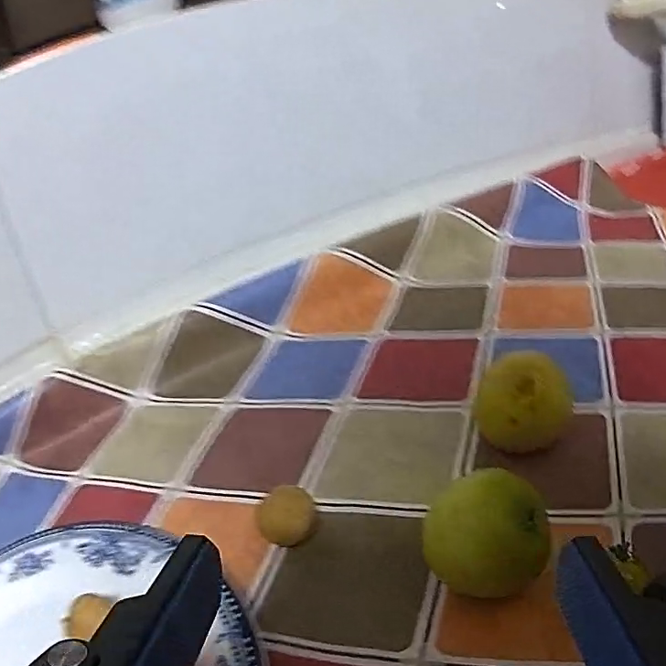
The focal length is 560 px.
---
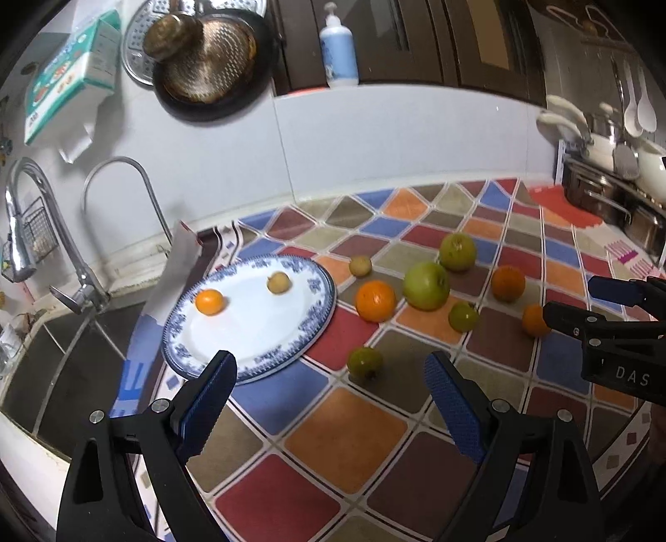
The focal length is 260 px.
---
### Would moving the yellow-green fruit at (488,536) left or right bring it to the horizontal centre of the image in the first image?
Left.

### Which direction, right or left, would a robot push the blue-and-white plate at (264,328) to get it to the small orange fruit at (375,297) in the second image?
Right.

